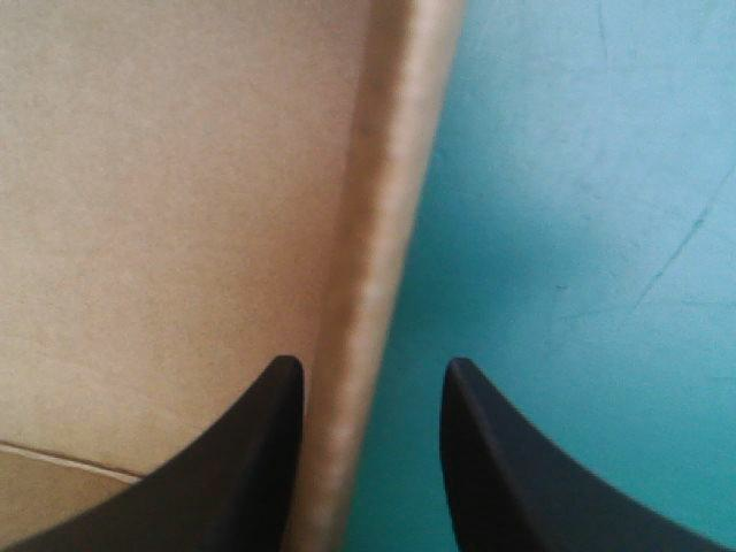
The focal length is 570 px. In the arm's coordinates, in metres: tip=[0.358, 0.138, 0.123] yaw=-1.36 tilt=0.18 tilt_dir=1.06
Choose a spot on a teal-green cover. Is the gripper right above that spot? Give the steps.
Teal-green cover: pixel (570, 263)
Spot straight below the gripper: (389, 333)
Offset right in the image ≈ 0.047 m
Offset up in the image ≈ 0.023 m
Image right, in the arm's axes = (cos(yaw), sin(yaw)) = (cos(-1.36), sin(-1.36)) = (0.209, -0.978)
Image up, in the arm's axes = (-sin(yaw), cos(yaw)) = (0.978, 0.209)
Move = offset right × image right + offset up × image up = 0.047 × (0.209, -0.978) + 0.023 × (0.978, 0.209) = (0.032, -0.041) m
Goal = tip + move = (0.358, 0.138) + (0.032, -0.041) = (0.390, 0.097) m
Length of the move = √(0.032² + (-0.041)²) = 0.052 m
Lined up (within 0.02 m)? 0.052 ≥ 0.02, so no
